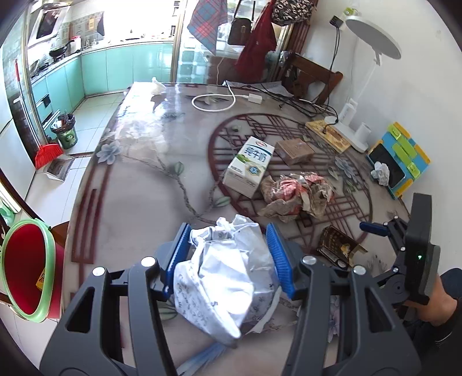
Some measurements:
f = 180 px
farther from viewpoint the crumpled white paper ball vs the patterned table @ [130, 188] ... the patterned table
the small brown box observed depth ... 0.369 metres
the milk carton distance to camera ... 0.276 metres
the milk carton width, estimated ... 0.054 metres
